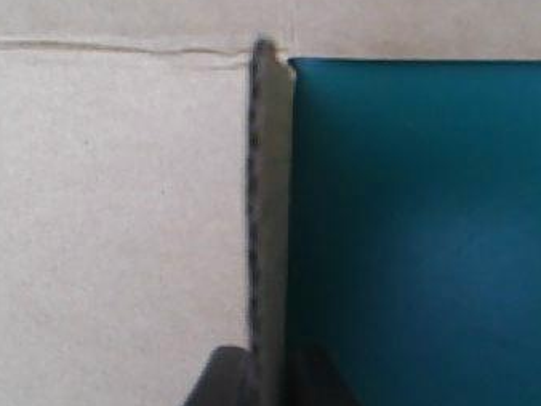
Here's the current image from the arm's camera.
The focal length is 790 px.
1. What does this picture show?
It shows a close view of a cardboard edge standing upright between a flat tan cardboard surface and a smooth teal area, with dark gripper tips at the bottom.
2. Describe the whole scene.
A piece of corrugated cardboard stands on edge near the middle, with its wavy edge facing the camera. Plain tan cardboard lies to the left and along the top, and a smooth dark teal surface fills the right side. Two dark gripper tips reach in from the bottom, one on each side of the upright piece.
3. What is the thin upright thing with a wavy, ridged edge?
A piece of corrugated cardboard
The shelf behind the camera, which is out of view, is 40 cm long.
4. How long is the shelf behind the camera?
40 cm
5. How far does the bare teal-green cover seen at [519, 299] sit from the surface at [340, 90] in mm? A rough figure will do. Write numbers in words.
Fifty-five millimetres.
